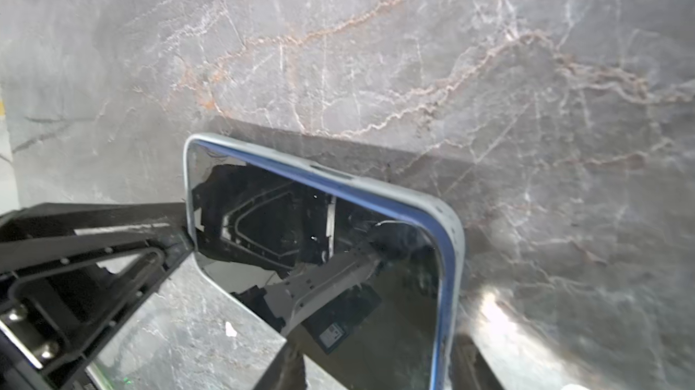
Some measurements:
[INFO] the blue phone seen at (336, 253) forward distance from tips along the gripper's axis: 4 centimetres
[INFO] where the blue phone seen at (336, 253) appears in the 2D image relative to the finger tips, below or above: Above
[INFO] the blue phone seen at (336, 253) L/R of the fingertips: Left
